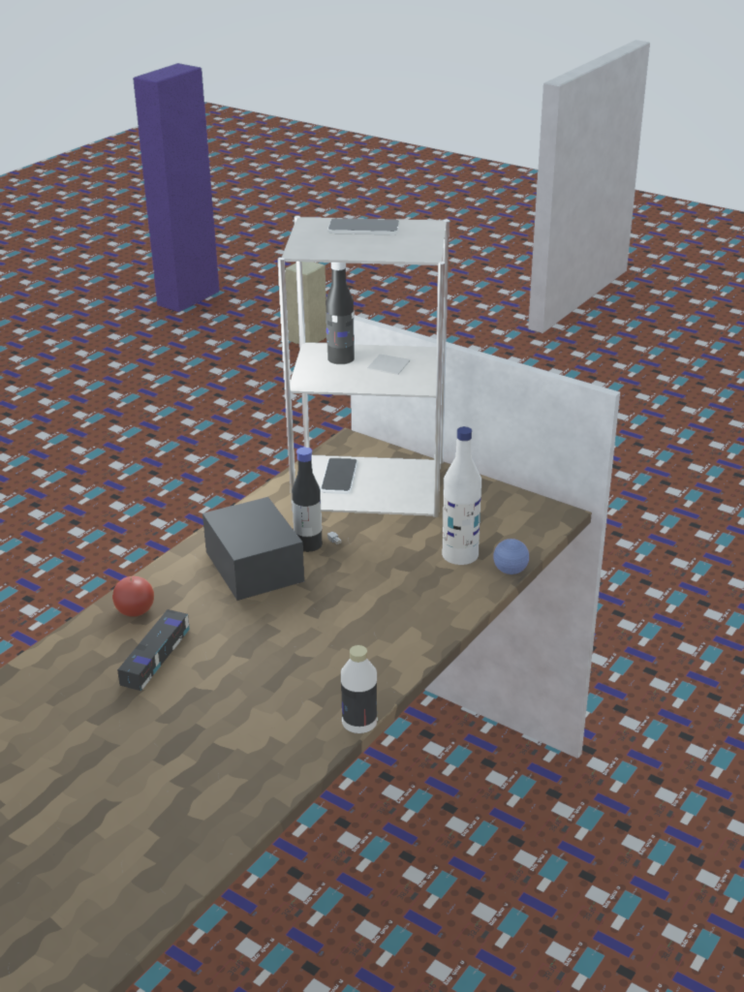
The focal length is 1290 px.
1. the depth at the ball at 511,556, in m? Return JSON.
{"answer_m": 2.62}
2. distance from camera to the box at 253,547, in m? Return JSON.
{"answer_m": 2.58}
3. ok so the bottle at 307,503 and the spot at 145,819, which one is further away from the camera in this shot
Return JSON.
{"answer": "bottle at 307,503"}
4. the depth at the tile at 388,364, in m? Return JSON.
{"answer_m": 2.80}
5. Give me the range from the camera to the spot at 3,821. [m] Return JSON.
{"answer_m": 2.10}
